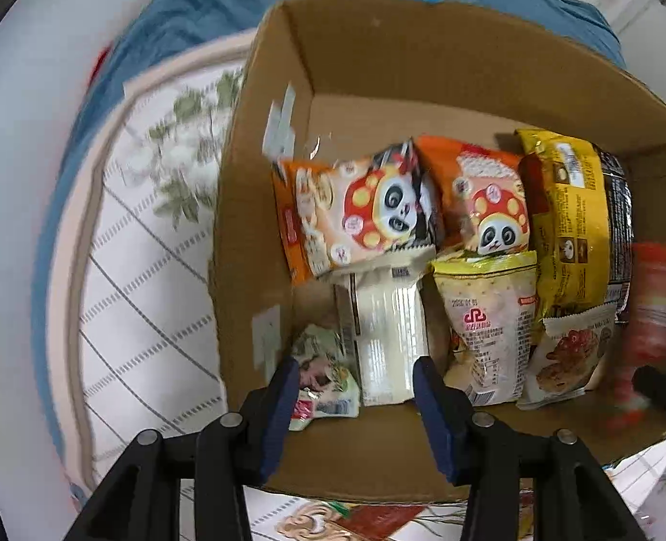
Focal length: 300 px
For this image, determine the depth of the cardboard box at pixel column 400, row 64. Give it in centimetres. 15.6 centimetres.
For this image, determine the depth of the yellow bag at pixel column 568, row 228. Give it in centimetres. 15.4 centimetres.
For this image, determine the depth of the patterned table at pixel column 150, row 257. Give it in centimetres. 20.4 centimetres.
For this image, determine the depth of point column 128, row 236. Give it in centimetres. 20.5 centimetres.
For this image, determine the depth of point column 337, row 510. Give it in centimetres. 20.2 centimetres.
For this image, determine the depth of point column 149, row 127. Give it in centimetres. 20.4 centimetres.
